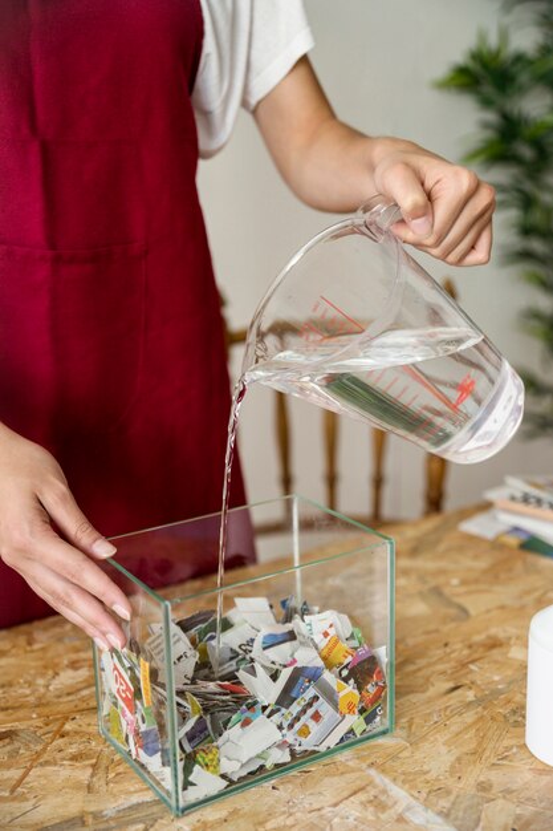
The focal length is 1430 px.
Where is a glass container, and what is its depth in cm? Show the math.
Location: (261, 655)
Edge pixels: (123, 755), (389, 538)
Size in pixels = √((389 − 123)² + (755 − 538)²) = 343 px
Physical size ≈ 23.3 cm
Distance = focal length × physical size / size in pixels = 1430 × 23.3 / 343 = 97.1 cm
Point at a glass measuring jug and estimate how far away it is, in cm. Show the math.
Location: (383, 343)
Edge pixels: (283, 271), (513, 433)
Size in pixels = √((513 − 283)² + (433 − 271)²) = 281 px
Physical size ≈ 18.7 cm
Distance = focal length × physical size / size in pixels = 1430 × 18.7 / 281 = 95.2 cm
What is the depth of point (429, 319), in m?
0.951
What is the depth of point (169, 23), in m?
1.180
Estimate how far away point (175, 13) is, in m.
1.185
